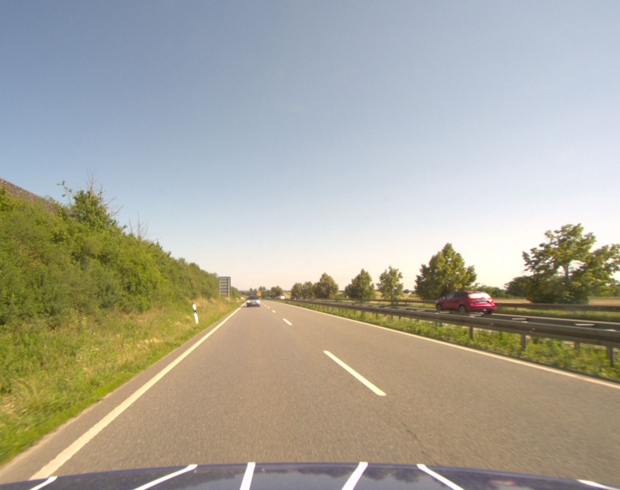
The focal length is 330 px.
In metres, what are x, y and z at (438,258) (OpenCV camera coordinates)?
(13.84, 1.91, 40.76)

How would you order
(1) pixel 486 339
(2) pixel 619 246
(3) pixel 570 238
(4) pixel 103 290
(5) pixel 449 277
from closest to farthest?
(1) pixel 486 339, (4) pixel 103 290, (2) pixel 619 246, (3) pixel 570 238, (5) pixel 449 277

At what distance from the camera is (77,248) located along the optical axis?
503 inches

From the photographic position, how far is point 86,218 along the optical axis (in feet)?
61.0

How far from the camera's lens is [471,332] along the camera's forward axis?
11.1 metres

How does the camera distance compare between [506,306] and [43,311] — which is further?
[506,306]

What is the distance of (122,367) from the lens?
626 cm

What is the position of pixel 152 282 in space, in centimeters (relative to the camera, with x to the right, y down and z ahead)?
(-885, 202, 1712)

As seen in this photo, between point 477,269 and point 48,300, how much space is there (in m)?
40.9

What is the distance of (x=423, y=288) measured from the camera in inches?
1651

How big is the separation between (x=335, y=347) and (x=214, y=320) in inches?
449

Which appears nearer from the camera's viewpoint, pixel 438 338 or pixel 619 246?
pixel 438 338

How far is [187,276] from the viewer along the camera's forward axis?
31.9 metres

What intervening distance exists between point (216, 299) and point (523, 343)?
4705cm

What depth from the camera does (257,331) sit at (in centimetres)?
1393

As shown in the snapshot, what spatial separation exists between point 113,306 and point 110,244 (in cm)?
343

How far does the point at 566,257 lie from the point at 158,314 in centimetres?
2753

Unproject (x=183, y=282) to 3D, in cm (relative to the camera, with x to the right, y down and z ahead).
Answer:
(-1264, 357, 3077)

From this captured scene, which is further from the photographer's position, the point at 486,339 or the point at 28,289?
the point at 486,339

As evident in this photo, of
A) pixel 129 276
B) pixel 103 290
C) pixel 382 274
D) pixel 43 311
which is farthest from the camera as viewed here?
pixel 382 274

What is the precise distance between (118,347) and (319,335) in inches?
285

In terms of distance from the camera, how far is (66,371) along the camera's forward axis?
663 centimetres

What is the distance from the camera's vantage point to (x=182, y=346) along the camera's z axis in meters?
9.75
